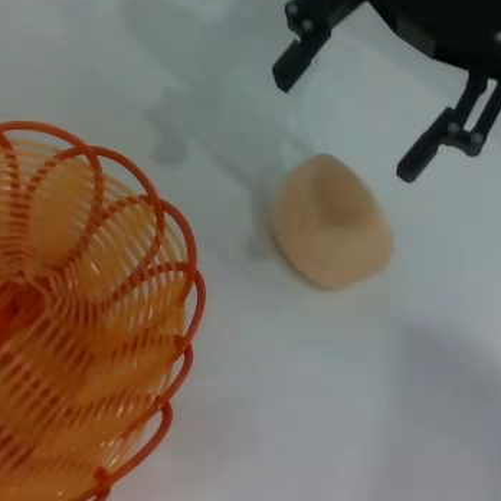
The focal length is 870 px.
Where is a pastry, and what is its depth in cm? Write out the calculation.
Pixel: (330, 223)
Opposite edges: (289, 172), (365, 278)
Size in the image = sqrt((365 - 289)^2 + (278 - 172)^2) = 130 px
Physical size ≈ 6.4 cm
Depth = focal length * physical size / size in the image = 870 * 6.4 / 130 = 42.8 cm
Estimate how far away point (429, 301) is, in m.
0.46
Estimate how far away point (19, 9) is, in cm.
45.0
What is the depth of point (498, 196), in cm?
55.9
